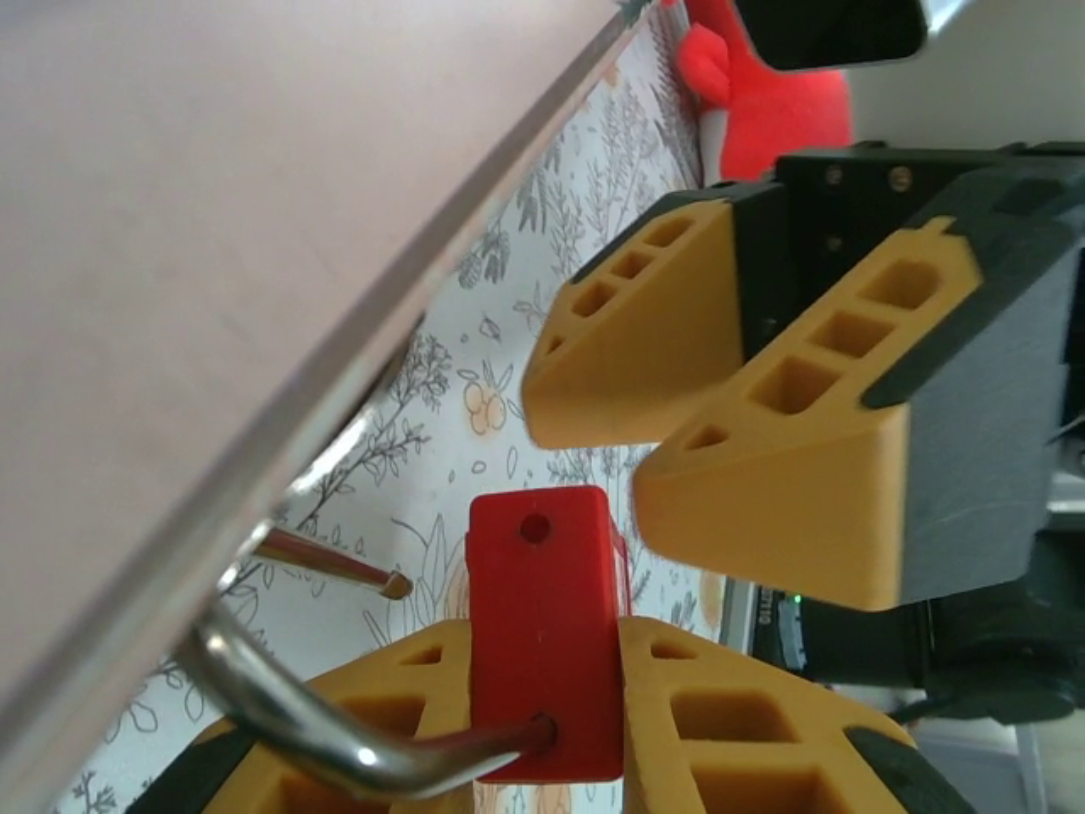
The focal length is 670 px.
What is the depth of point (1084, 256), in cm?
9.6
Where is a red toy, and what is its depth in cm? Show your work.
Position in the image: (548, 563)
Endpoints: (545, 489), (554, 781)
Size in pixels = √((554 - 545)² + (781 - 489)²) = 292 px
Physical size ≈ 3.8 cm
Distance = focal length · physical size / size in pixels = 670 · 3.8 / 292 = 8.7 cm
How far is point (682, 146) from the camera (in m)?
0.356
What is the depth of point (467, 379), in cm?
17.1
